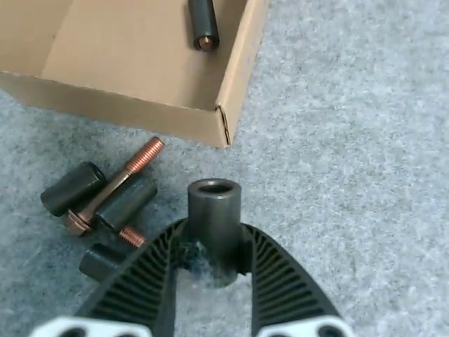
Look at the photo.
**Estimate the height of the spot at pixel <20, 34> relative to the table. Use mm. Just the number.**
29

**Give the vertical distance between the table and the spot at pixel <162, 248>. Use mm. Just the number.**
82

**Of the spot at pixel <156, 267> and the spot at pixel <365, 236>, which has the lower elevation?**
spot at pixel <365, 236>

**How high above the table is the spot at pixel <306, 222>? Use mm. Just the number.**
0

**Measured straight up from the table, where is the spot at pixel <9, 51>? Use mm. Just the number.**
30

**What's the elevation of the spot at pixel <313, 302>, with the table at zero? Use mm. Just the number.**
98

